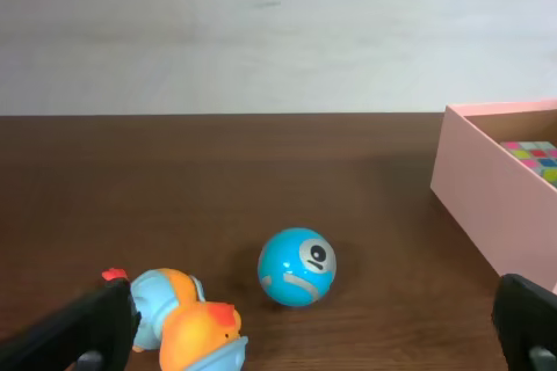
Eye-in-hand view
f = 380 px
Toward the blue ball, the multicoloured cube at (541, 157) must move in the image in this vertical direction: down.
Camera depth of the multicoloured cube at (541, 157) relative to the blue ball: farther.
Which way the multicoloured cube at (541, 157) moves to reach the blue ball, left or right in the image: left.
